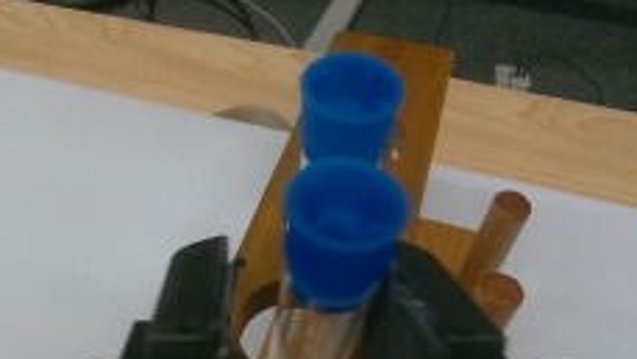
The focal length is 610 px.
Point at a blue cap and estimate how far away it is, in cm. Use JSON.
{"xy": [349, 196], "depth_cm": 6.9}
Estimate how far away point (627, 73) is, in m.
1.366
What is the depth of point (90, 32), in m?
0.380
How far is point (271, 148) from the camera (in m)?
0.276
